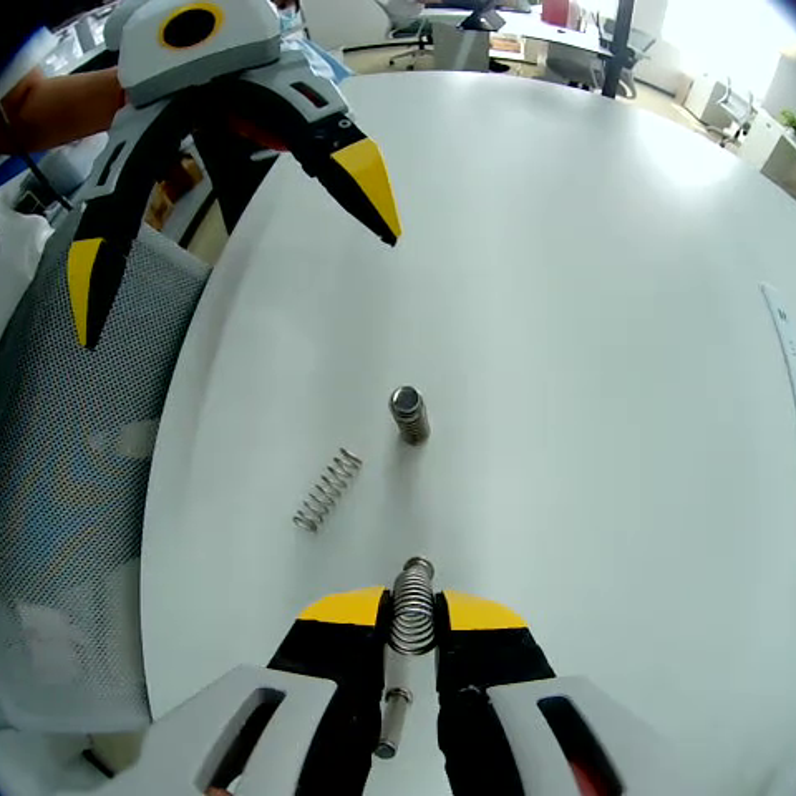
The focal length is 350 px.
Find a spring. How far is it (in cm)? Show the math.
Pixel: (345, 465)
Edge pixels: (304, 526), (353, 453)
Span in the image = sqrt((353 - 304)^2 + (526 - 453)^2) = 88 px
True span: about 5.3 cm
Depth = focal length * true span / span in the image = 350 * 5.3 / 88 = 21.1 cm
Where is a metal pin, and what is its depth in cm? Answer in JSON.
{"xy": [405, 405], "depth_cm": 14.9}
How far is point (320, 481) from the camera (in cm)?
20.3
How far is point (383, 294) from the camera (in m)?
0.234
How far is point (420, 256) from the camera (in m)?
0.241
